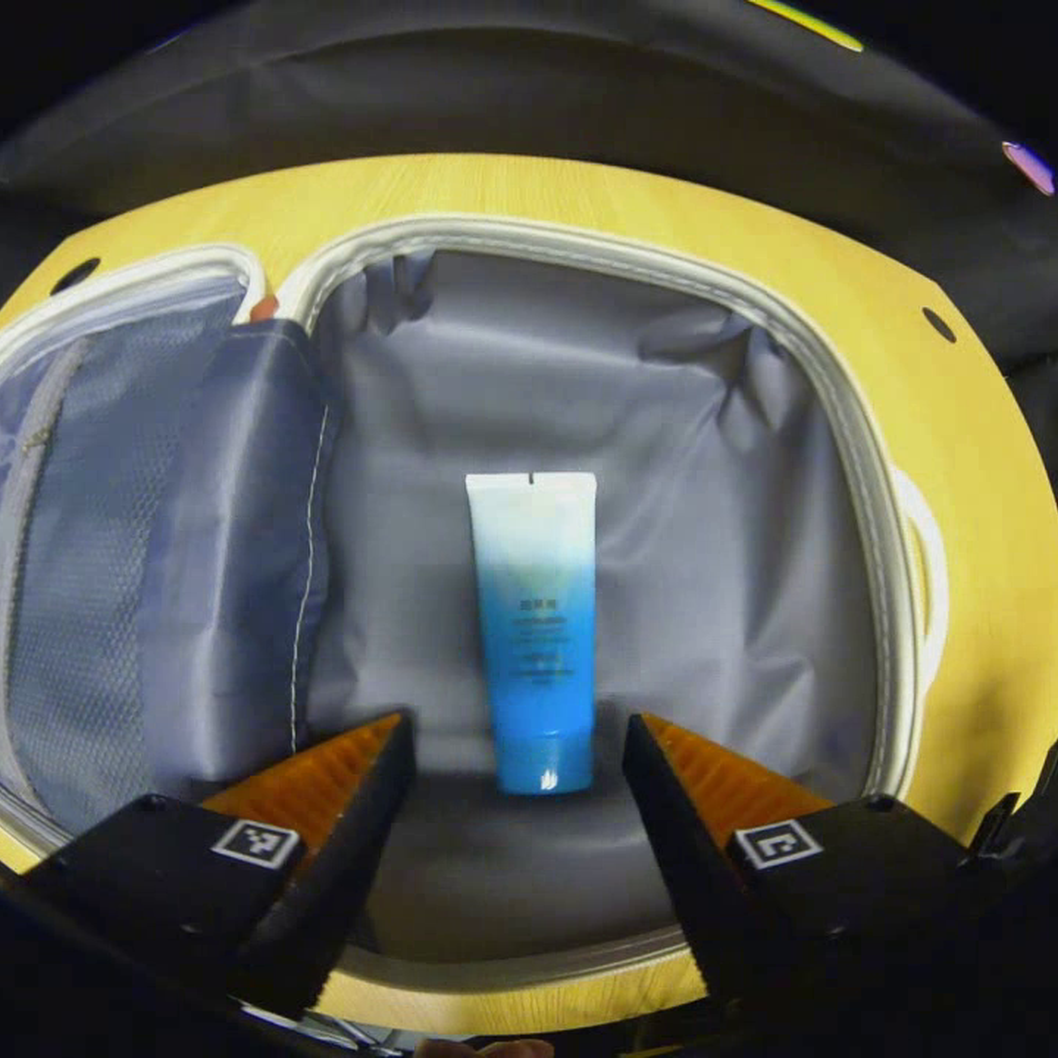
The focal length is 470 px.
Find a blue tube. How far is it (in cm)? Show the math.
Pixel: (534, 632)
Edges: (479, 633), (597, 633)
Size in the image = 597 - 479 = 118 px
Physical size ≈ 3.8 cm
Depth = focal length · physical size / size in the image = 470 · 3.8 / 118 = 15.1 cm
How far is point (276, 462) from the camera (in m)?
0.11
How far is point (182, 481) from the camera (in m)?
0.09
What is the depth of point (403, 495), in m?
0.16
